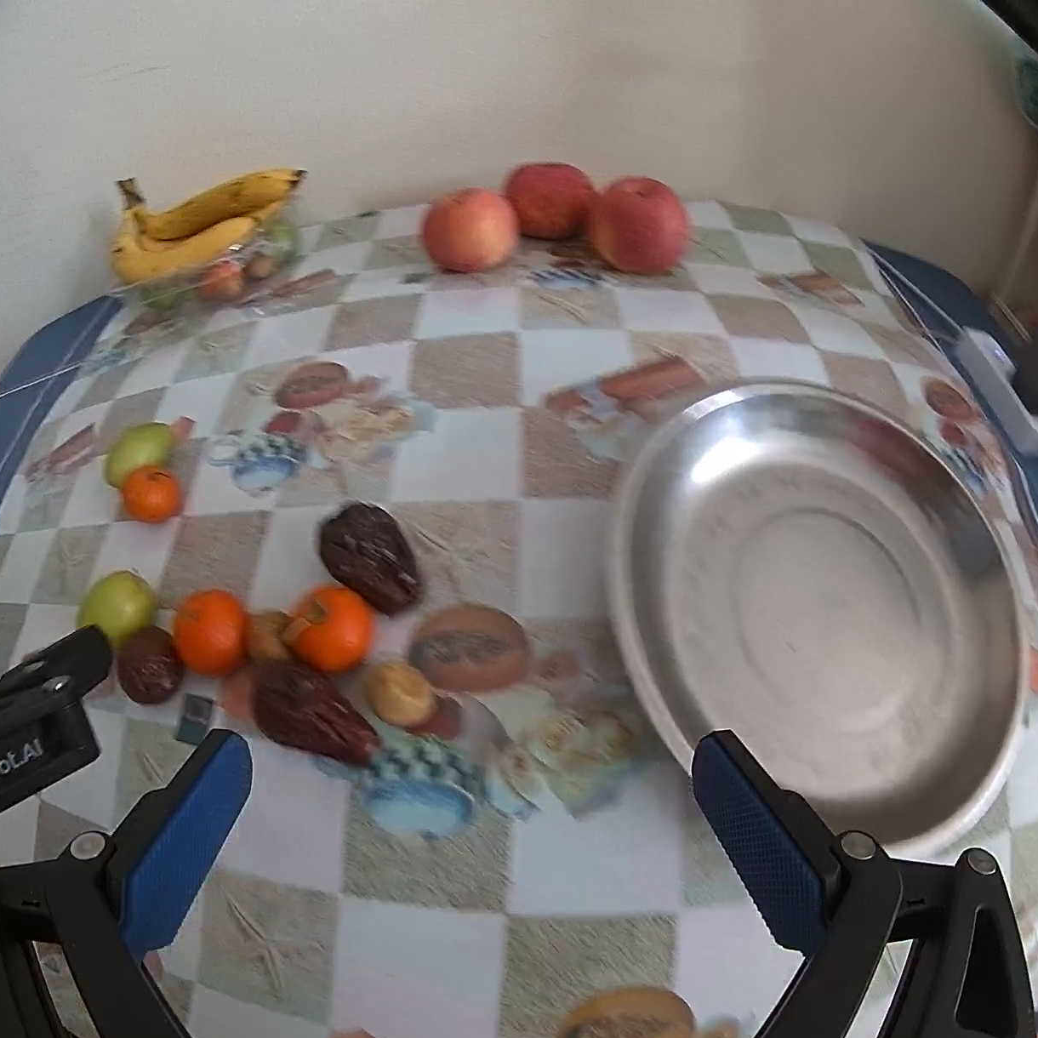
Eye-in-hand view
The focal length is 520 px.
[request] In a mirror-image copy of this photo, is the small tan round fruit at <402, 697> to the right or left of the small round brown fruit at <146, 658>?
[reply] left
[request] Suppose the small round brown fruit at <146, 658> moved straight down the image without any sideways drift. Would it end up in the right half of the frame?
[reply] no
